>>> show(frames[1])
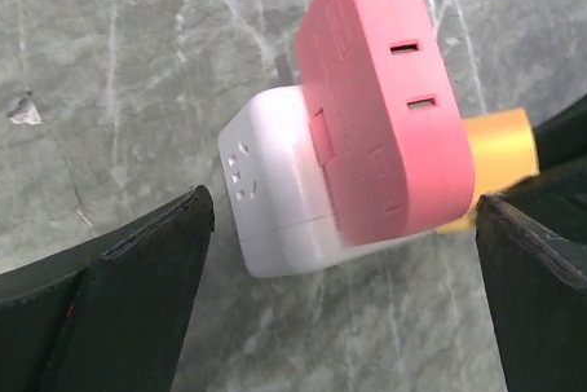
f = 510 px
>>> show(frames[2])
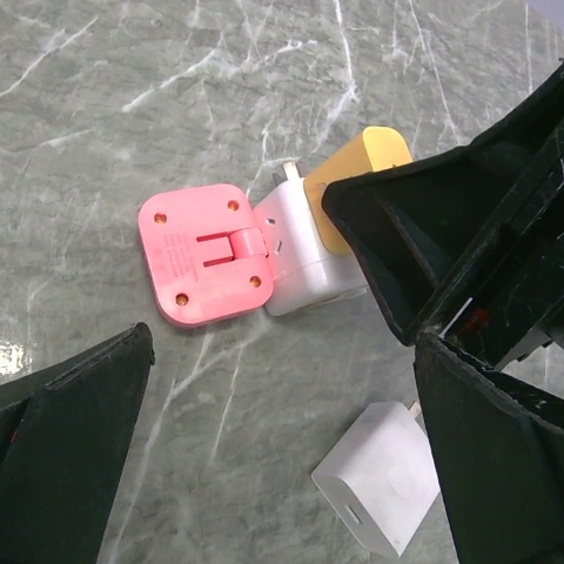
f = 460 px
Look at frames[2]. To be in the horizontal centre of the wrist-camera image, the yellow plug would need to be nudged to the left.
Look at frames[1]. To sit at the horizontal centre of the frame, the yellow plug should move left.
